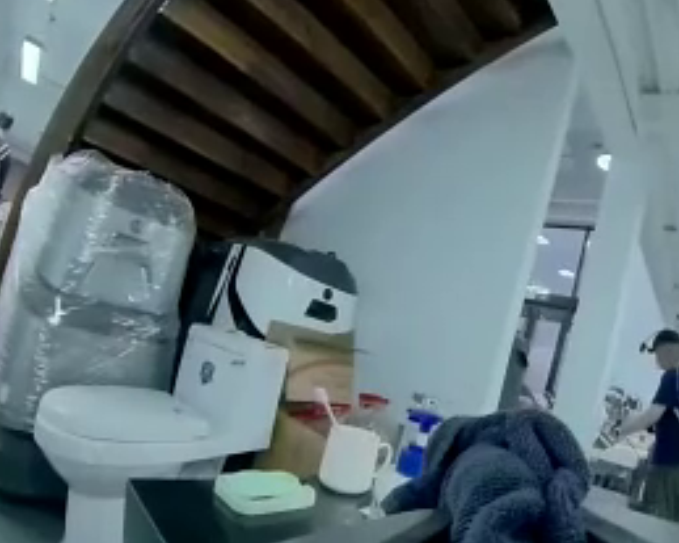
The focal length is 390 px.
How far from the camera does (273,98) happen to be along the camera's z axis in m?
2.065

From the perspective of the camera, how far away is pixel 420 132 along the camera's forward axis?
2.079 m

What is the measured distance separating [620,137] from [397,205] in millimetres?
1361

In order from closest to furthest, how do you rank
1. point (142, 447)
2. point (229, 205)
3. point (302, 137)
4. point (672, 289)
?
point (142, 447) → point (302, 137) → point (229, 205) → point (672, 289)

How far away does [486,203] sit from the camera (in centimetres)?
163.3

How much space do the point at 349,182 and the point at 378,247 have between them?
1.789 ft

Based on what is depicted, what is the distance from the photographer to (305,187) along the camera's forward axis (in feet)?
8.039

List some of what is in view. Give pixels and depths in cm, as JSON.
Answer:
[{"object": "wooden staircase", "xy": [326, 17], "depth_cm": 174.5}]

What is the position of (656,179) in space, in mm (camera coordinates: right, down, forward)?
(2273, -783, 2295)

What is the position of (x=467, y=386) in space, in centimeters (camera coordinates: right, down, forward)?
(46.8, 44.2, 141.5)

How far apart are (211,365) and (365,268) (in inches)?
37.06

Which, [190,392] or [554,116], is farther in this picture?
[554,116]

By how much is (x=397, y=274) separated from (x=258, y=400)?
2.891 feet

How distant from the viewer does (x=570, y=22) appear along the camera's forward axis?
1.383 metres

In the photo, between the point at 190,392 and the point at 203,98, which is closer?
the point at 190,392

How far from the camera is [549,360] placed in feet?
18.259

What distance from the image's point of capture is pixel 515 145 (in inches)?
64.25

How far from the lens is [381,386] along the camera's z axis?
5.511 feet
